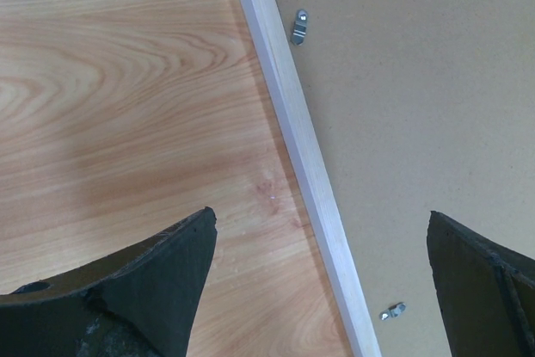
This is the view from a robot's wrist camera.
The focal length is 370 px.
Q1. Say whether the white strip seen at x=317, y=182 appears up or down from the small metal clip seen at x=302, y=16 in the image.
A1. down

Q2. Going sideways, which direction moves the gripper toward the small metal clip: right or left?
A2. left

